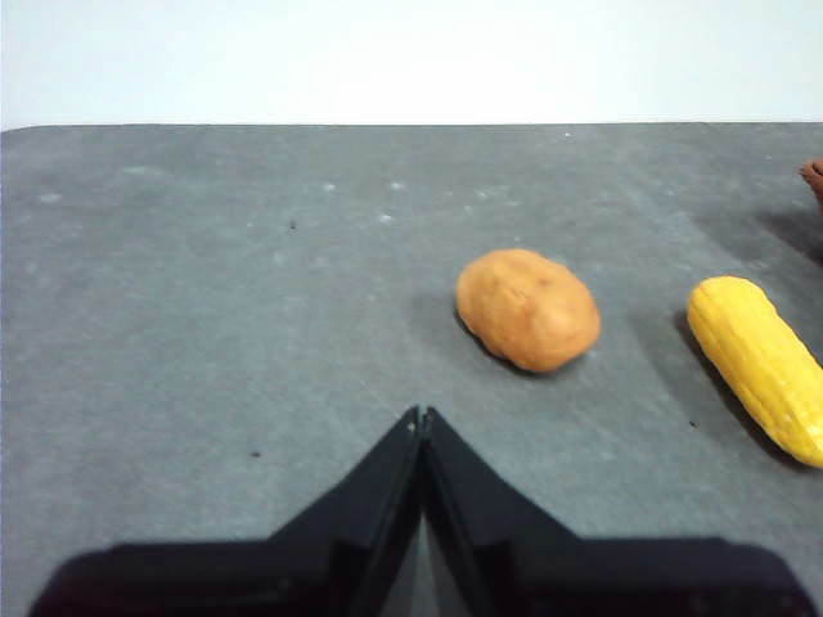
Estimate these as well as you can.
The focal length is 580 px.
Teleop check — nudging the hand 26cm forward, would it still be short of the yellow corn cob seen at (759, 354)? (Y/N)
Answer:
N
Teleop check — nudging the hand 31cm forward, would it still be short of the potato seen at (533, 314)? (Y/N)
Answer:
N
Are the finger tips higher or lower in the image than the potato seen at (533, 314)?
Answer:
lower
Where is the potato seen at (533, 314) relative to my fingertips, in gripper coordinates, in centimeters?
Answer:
5.7cm to the right, 3.5cm down and 16.4cm forward
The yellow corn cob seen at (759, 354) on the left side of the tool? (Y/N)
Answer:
N
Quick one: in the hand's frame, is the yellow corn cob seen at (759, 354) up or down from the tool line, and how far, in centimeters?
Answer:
5.2cm down
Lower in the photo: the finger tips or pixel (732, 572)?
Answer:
pixel (732, 572)
